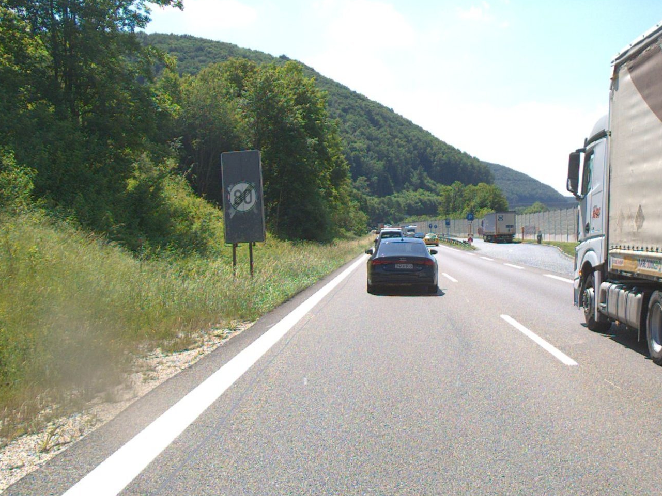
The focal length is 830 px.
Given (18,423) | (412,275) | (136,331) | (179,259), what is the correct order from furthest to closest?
1. (179,259)
2. (412,275)
3. (136,331)
4. (18,423)

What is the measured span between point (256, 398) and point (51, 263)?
31.6 feet

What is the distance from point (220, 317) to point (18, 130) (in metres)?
11.3

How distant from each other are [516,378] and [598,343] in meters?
3.43

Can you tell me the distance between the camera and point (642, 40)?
34.9ft

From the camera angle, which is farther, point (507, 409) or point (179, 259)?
point (179, 259)

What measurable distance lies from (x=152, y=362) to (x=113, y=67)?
71.9 ft

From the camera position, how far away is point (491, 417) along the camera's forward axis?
22.9 ft

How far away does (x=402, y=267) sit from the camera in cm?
2095

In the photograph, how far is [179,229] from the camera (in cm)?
3034

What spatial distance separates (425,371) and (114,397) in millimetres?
3309

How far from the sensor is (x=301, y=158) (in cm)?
6648

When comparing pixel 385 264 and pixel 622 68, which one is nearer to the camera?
pixel 622 68

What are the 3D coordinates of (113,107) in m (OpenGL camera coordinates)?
(-7.03, 4.35, -27.62)

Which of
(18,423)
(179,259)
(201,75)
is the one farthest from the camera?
(201,75)

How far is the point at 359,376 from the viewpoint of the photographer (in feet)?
29.9

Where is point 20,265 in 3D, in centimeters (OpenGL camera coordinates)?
(-556, -30, -1552)

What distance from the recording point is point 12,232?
1699 centimetres

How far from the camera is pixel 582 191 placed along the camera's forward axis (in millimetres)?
14081

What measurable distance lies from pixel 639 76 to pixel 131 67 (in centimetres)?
2668

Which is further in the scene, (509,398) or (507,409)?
(509,398)

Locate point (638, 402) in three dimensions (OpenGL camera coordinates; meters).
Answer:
(2.84, -1.37, -7.57)

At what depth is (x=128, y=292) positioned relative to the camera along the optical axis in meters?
17.3
